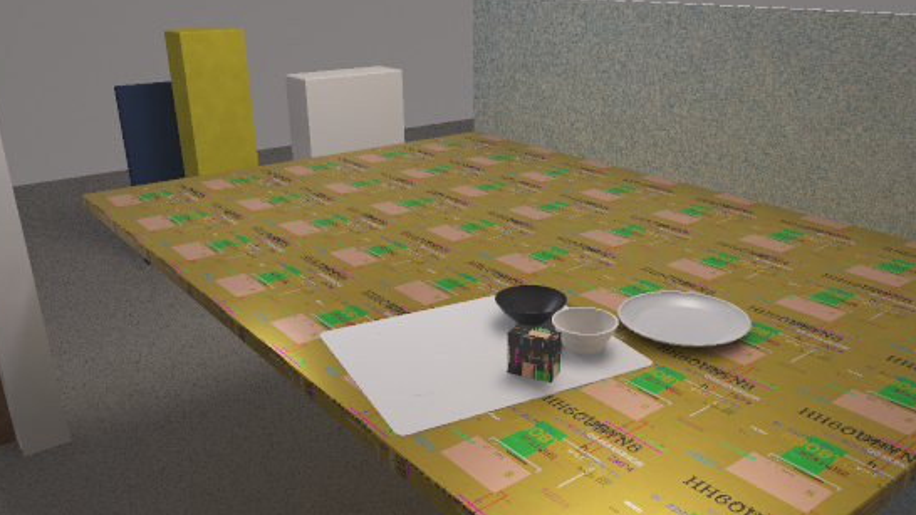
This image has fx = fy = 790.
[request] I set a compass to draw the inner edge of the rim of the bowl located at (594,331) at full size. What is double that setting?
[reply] 8.3 cm
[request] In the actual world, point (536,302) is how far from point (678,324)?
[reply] 20.8 cm
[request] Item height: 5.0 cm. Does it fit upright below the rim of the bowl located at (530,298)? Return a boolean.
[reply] false
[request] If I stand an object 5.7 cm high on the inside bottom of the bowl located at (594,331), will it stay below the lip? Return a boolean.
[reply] false
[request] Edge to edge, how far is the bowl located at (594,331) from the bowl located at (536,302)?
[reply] 1.1 cm
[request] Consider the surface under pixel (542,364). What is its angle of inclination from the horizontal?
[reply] 90 deg
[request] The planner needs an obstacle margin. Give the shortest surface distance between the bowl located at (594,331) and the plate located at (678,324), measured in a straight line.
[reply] 3.1 cm
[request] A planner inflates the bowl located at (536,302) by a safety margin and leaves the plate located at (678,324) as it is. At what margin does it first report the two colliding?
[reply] 7.5 cm
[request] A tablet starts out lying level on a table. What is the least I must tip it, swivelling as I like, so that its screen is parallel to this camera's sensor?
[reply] 70 deg
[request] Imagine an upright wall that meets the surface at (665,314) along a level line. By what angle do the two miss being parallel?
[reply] 89 deg
